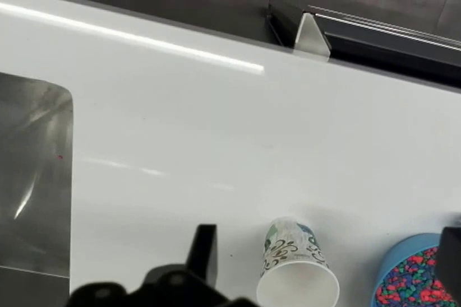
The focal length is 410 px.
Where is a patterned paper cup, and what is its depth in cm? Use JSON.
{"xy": [299, 291], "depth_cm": 47.9}
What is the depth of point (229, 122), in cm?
46.2
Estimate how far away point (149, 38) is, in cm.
41.9
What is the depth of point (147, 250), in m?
0.549
